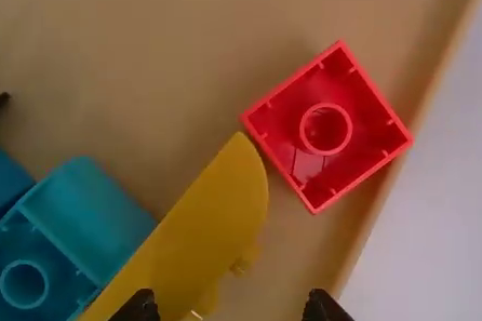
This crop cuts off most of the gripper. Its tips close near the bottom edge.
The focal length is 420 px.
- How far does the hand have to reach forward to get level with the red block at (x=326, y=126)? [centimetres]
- Roughly 3.7 cm
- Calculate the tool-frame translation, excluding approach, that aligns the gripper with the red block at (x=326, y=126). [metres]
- Right 0.027 m, up 0.030 m
